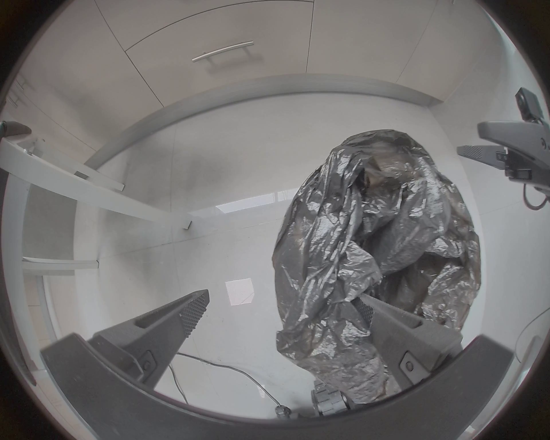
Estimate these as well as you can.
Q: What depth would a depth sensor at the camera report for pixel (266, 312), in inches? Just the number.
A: 12.3
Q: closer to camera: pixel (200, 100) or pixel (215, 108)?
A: pixel (200, 100)
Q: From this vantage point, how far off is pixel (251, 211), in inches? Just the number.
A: 14.3
